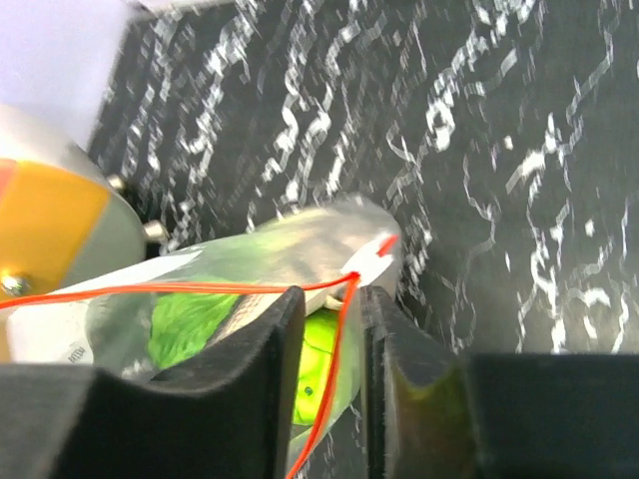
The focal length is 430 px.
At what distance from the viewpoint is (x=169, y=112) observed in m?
0.595

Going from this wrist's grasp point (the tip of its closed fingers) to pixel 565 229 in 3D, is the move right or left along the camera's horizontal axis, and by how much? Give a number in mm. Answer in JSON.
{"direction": "right", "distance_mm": 170}

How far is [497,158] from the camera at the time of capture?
33.2 cm

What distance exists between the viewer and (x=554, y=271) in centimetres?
29.0

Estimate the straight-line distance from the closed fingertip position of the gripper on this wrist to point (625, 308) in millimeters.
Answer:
225

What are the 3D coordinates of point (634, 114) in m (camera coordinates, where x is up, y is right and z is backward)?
(0.088, 0.220, -0.284)

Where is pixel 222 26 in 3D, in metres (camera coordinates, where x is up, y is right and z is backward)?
(0.278, -0.125, -0.576)

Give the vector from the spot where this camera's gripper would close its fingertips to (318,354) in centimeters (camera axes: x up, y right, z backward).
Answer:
(-4.6, -0.5, -9.4)

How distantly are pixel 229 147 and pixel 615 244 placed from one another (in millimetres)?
400

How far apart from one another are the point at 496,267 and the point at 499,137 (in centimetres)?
10.6

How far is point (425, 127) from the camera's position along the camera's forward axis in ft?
1.226

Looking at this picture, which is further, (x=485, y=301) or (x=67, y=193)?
(x=67, y=193)

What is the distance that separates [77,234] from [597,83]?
1.550ft

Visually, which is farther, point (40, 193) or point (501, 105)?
point (40, 193)

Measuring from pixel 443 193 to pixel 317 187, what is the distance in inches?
5.09

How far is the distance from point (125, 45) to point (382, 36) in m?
0.474

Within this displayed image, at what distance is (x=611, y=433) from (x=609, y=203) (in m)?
0.310

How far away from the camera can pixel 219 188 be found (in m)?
0.503

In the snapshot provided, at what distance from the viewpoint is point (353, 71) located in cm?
43.4

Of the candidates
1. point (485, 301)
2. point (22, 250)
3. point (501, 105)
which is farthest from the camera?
point (22, 250)

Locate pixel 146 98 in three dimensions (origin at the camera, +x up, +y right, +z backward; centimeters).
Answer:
(20.0, -24.4, -63.5)

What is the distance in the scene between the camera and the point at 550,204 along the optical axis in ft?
0.989

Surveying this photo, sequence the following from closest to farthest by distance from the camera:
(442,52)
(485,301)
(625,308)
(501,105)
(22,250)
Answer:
(625,308) < (485,301) < (501,105) < (442,52) < (22,250)

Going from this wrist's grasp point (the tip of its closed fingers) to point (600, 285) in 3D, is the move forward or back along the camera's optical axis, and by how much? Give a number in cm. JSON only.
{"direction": "forward", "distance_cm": 12.3}

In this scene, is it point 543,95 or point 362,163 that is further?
point 362,163

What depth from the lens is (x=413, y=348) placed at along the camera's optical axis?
0.086 metres

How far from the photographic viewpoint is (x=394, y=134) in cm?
38.9
